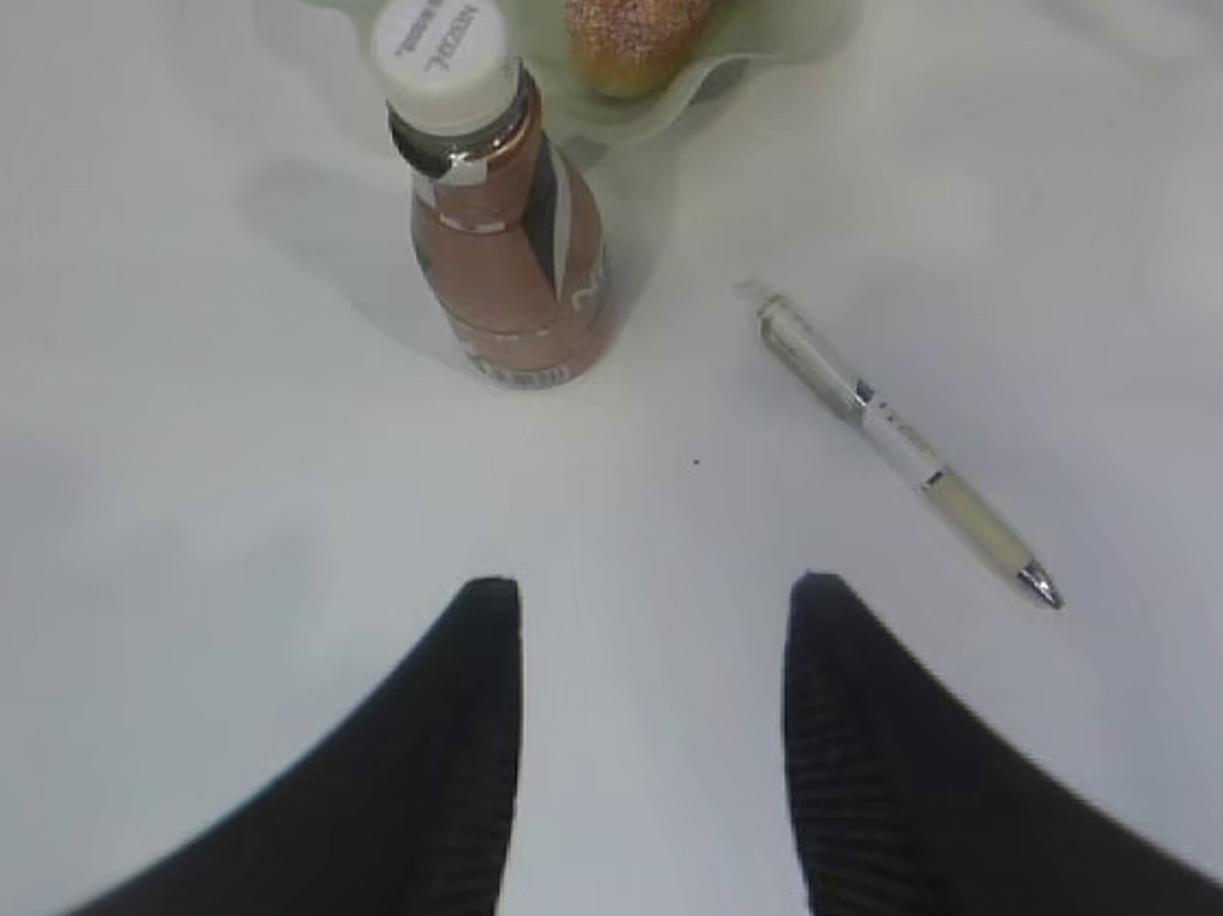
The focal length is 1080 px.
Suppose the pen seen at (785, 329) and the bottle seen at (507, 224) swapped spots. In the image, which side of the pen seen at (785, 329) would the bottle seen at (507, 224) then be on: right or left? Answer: right
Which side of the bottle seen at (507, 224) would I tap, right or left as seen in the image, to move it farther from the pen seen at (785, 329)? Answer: right
